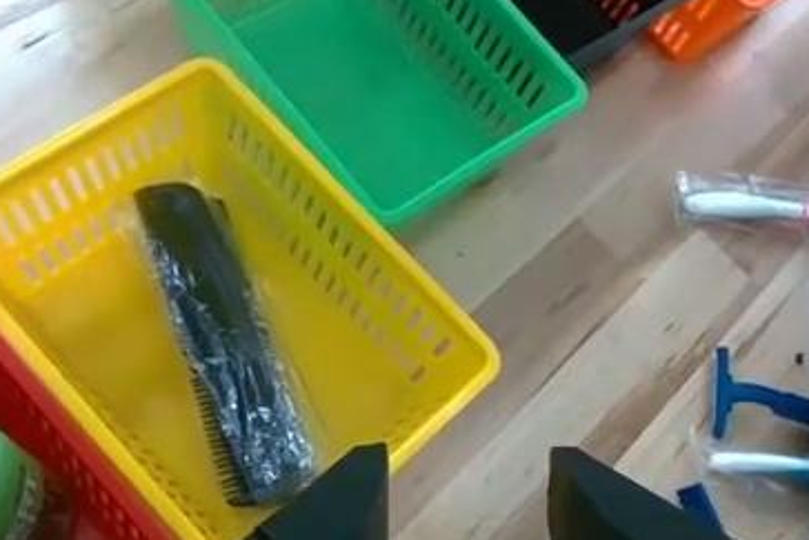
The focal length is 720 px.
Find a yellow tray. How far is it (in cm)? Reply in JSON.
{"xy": [423, 323], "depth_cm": 25.9}
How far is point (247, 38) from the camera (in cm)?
32.7
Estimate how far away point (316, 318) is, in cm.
29.1
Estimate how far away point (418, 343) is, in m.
0.27
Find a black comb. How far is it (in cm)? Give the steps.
Position in the image: (223, 358)
Endpoints: (187, 353), (263, 329)
Apparent size = √((263 − 187)² + (353 − 329)²) = 80 px
Physical size ≈ 3.0 cm
Distance = focal length × physical size ÷ apparent size = 720 × 3.0 ÷ 80 = 27.0 cm
